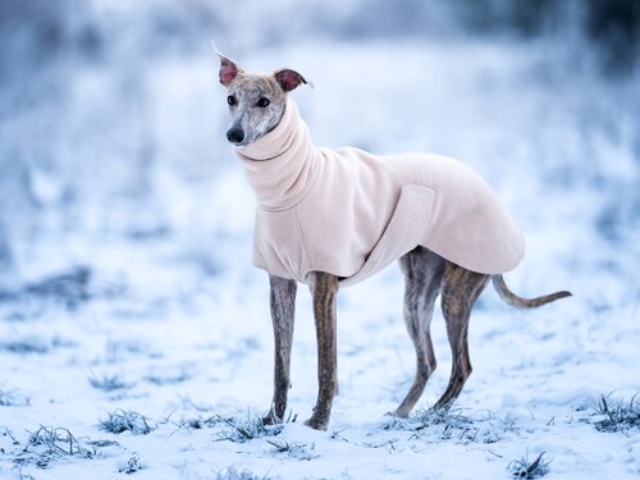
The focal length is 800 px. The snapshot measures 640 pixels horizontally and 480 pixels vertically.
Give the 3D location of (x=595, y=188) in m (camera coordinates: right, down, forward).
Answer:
(3.52, -0.65, 10.08)

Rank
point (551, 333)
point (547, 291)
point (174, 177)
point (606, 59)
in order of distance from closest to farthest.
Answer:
1. point (551, 333)
2. point (547, 291)
3. point (174, 177)
4. point (606, 59)

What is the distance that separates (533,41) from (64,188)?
10.1 meters

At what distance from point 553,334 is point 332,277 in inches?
94.4

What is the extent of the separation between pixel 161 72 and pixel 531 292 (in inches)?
496

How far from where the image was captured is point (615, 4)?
14826mm

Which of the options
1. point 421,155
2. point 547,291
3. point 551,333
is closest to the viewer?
point 421,155

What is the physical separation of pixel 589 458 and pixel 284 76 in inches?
86.8

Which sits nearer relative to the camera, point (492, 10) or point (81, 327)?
point (81, 327)

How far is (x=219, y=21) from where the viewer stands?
15165 millimetres

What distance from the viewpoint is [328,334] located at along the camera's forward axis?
3.99 metres

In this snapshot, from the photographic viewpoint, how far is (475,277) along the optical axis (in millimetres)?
4246

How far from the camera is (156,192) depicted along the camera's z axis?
1105cm

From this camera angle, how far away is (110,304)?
277 inches

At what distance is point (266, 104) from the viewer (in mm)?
3787

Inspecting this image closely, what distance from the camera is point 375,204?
3.94 metres

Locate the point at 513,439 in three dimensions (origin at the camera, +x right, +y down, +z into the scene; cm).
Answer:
(86, 88, 350)

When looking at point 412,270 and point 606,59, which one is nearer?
point 412,270

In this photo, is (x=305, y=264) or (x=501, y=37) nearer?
(x=305, y=264)

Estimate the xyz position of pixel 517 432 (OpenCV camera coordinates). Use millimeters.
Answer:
(901, 875, 3610)

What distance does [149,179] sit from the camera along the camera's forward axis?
443 inches

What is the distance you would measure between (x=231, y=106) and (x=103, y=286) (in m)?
4.04

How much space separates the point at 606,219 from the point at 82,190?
678 centimetres
